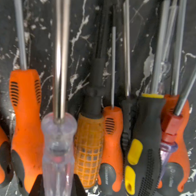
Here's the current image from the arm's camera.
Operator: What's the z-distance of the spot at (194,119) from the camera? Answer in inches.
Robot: 7.1 inches
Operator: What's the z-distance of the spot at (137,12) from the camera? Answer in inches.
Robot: 4.6 inches
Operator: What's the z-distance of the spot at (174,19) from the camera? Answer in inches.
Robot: 4.8 inches
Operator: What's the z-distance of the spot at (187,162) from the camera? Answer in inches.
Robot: 6.0 inches
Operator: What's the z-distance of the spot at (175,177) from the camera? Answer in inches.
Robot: 6.0 inches
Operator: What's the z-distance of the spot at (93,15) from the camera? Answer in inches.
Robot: 4.1 inches
